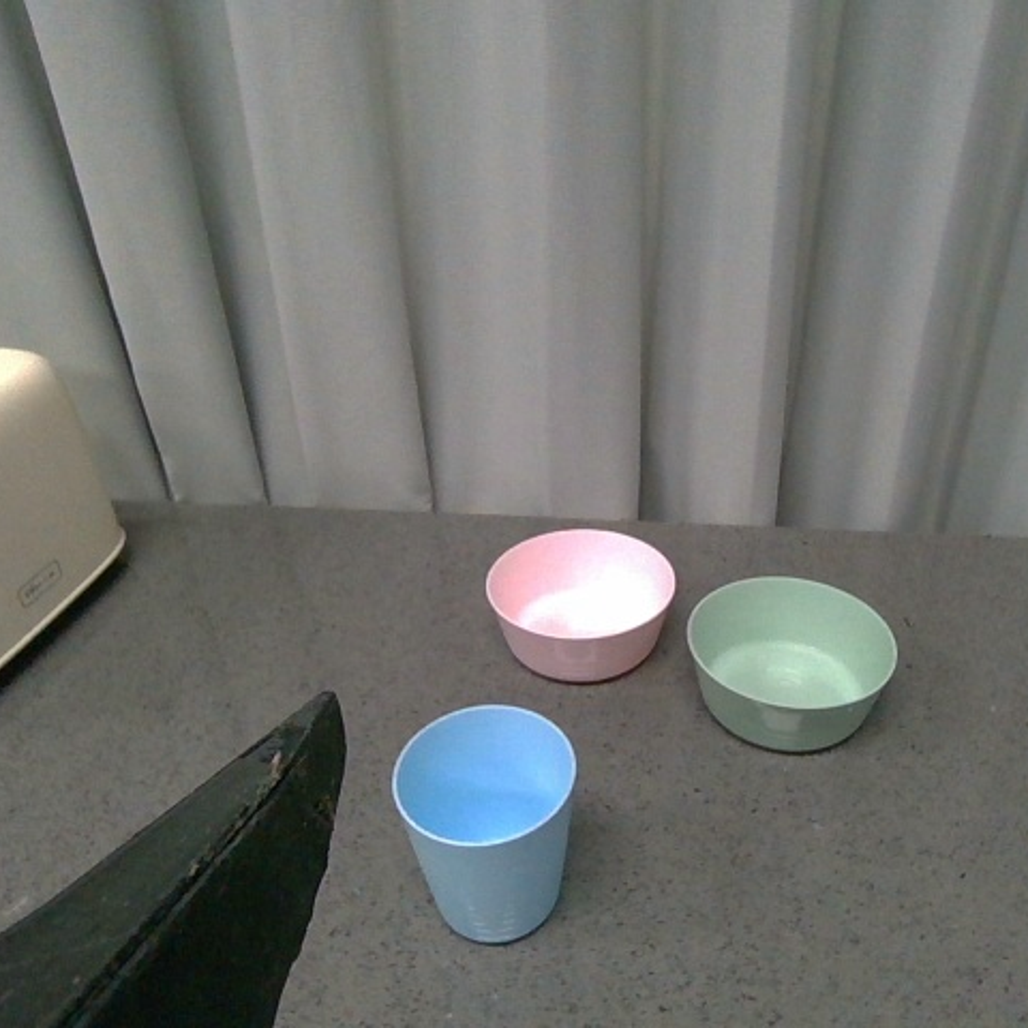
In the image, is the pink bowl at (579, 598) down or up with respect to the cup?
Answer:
Up
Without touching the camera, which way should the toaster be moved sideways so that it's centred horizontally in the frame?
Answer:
Right
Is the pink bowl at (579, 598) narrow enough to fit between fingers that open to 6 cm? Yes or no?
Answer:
No
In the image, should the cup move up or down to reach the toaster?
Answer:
Up
